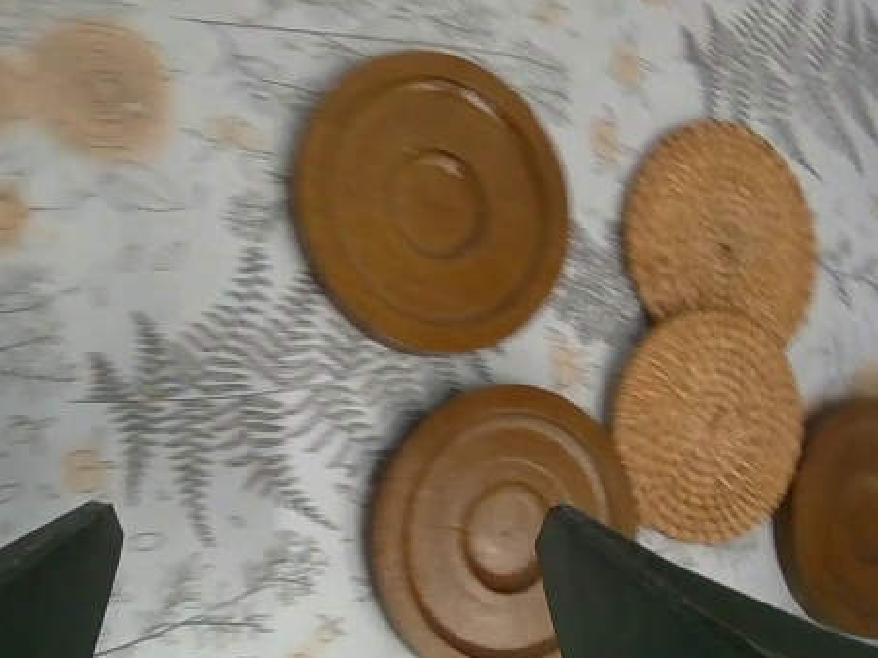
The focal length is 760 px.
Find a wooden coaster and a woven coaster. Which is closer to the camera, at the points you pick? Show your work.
Wooden coaster: at (429, 185), depth ≈ 27.1 cm
Woven coaster: at (705, 405), depth ≈ 30.8 cm
Comparison: 27.1 < 30.8
Closer: wooden coaster
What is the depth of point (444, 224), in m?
0.273
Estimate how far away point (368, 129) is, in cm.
26.1
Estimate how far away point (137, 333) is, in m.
0.241
